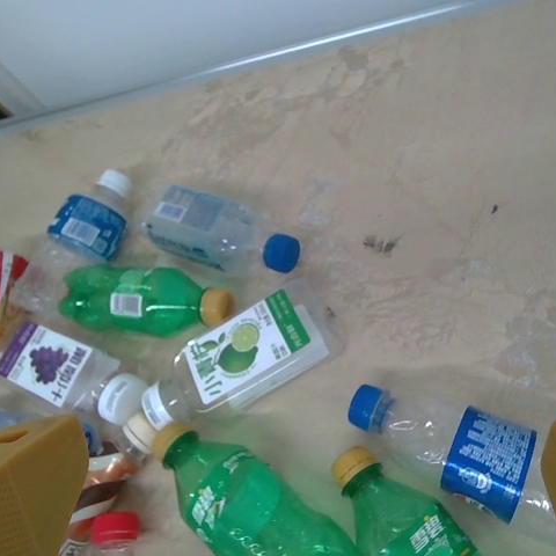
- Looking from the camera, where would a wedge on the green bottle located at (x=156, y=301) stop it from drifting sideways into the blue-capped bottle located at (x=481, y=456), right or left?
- right
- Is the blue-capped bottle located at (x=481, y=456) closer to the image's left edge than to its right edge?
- no
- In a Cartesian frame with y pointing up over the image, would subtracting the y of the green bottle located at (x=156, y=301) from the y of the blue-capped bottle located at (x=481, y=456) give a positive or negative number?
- negative
